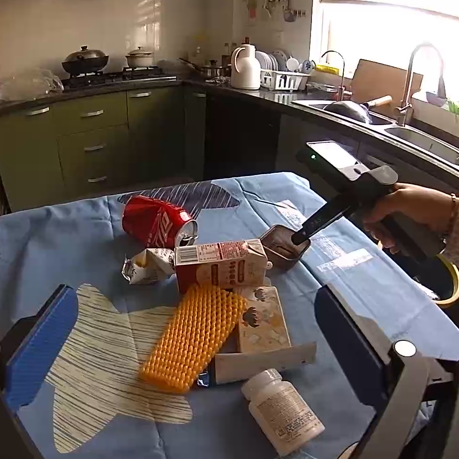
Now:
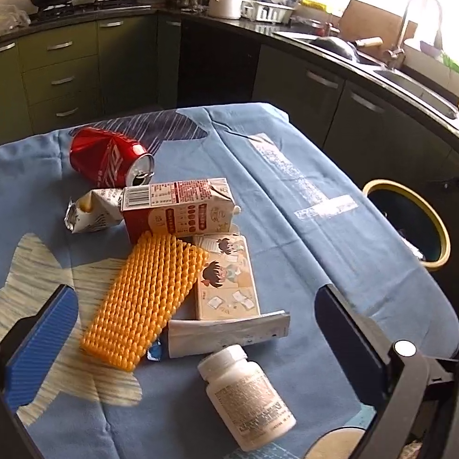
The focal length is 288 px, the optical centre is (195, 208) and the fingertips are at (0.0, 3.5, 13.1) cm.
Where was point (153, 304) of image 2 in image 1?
[203, 339]
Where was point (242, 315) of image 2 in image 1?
[276, 347]
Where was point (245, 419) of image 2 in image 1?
[283, 425]
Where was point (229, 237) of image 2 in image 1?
[263, 288]
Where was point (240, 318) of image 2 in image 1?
[275, 349]
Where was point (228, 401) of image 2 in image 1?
[267, 411]
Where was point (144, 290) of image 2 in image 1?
[195, 328]
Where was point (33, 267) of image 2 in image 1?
[92, 312]
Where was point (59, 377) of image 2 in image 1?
[117, 401]
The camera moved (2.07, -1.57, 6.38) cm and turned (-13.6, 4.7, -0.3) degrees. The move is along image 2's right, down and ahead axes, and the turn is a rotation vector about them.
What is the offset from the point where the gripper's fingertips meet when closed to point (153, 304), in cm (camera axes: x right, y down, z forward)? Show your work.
Match in image 1: (203, 339)
Lens distortion: too large to triangulate
Depth ≈ 23.3 cm
Right of the camera ≈ -3.6 cm
Down from the camera ≈ 8.1 cm
From the fingertips = (right, down, depth) − fingertips = (-3.6, 8.1, 23.3) − (0.0, 3.5, 13.1) = (-3.6, 4.6, 10.2) cm
Would the fingertips close on that exact spot? no
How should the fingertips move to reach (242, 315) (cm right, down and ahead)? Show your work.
Match in image 1: (276, 347)
Lens distortion: too large to triangulate
Depth ≈ 25.0 cm
Right of the camera ≈ 4.4 cm
Down from the camera ≈ 9.9 cm
From the fingertips = (right, down, depth) − fingertips = (4.4, 9.9, 25.0) − (0.0, 3.5, 13.1) = (4.4, 6.4, 11.9) cm
Would the fingertips close on that exact spot? no
